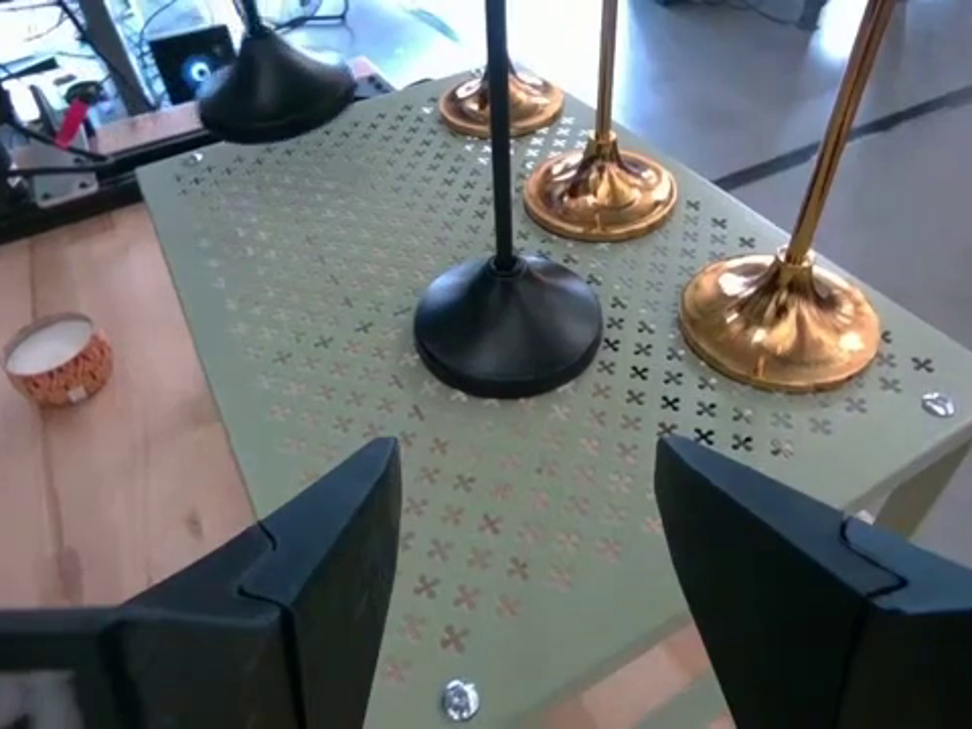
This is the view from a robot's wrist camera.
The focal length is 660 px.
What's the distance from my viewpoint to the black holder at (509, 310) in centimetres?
approximately 22.0 cm
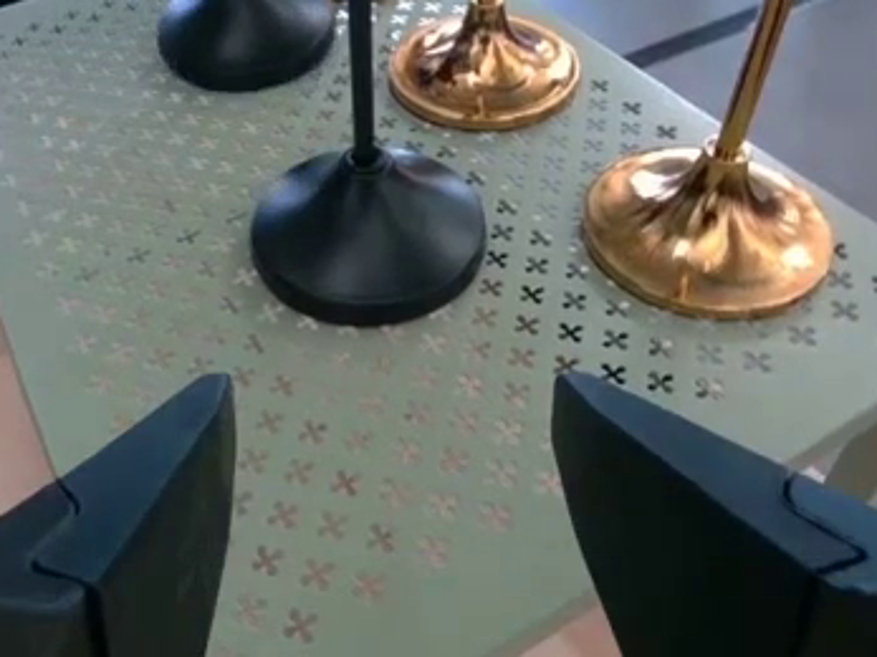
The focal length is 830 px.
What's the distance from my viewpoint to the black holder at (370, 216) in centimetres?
approximately 22.0 cm
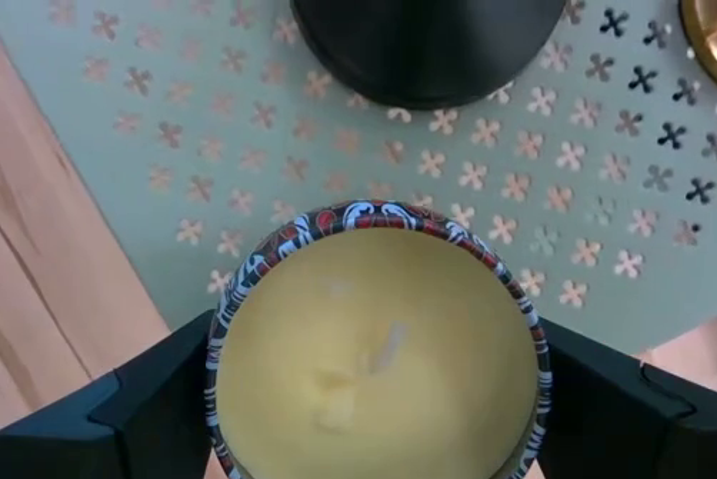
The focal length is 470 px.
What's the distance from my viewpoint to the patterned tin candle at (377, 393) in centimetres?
approximately 9.1 cm
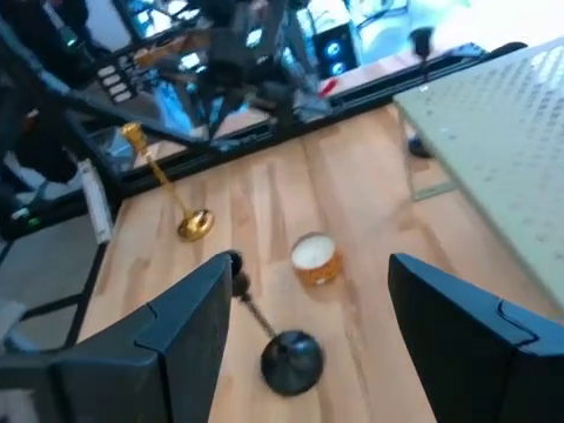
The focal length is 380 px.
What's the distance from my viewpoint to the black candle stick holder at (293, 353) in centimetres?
approximately 39.0 cm
